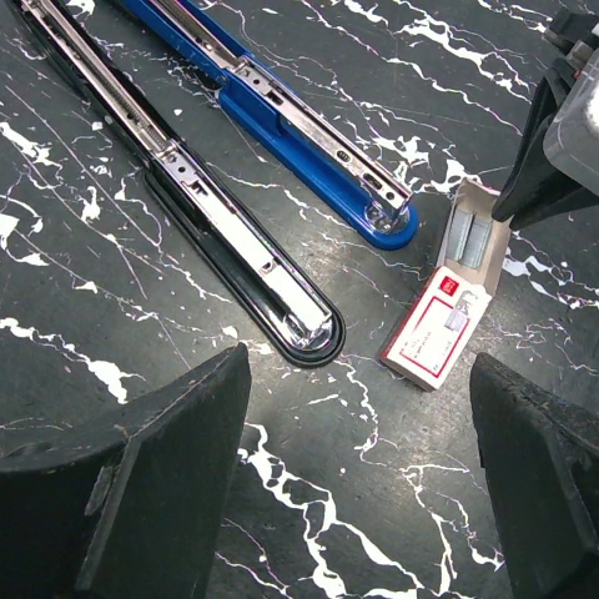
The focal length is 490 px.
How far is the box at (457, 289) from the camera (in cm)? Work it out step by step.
Physical size ≈ 3.8 cm
Endpoints: (430, 277), (487, 303)
Size in pixels = √((487 - 430)² + (303 - 277)²) = 63 px
Depth = focal length · physical size / size in pixels = 490 · 3.8 / 63 = 29.6 cm
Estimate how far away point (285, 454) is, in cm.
27.3
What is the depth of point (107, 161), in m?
0.29
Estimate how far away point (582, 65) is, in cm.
16.4
